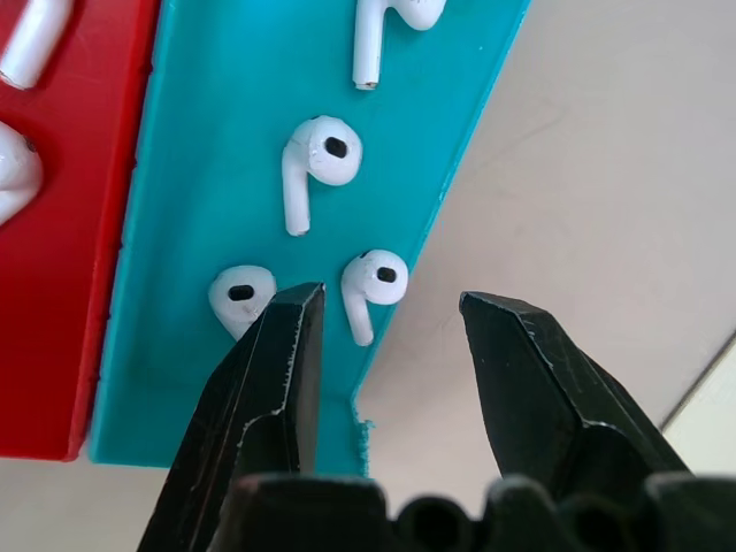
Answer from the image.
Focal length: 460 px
Query: Please compare the point at (599, 305) and the point at (547, 18) and say which is nearer to the camera. Use a full sentence.
Result: Of the point at (599, 305) and the point at (547, 18), the one in front from the camera's view is the point at (547, 18).
Query: Which one is closer to the lens, the point at (87, 97) or the point at (401, 375), in this image? Use a full sentence.
Result: Of the point at (87, 97) and the point at (401, 375), the lower depth value goes to the point at (87, 97).
Query: How far from the camera would you say the point at (84, 77) is in centimeters? Use a full sentence.
Result: In camera coordinates, the point at (84, 77) has a depth of 9.6 cm.
Query: how far is it the point at (84, 77) to the point at (599, 305)
I need it in centimeters. Use a full sentence.
Result: Between the point at (84, 77) and the point at (599, 305), the distance is 17.7 cm.
Query: The point at (86, 354) — depth in centimeters? Use a full sentence.
Result: In camera coordinates, the point at (86, 354) has a depth of 11.4 cm.
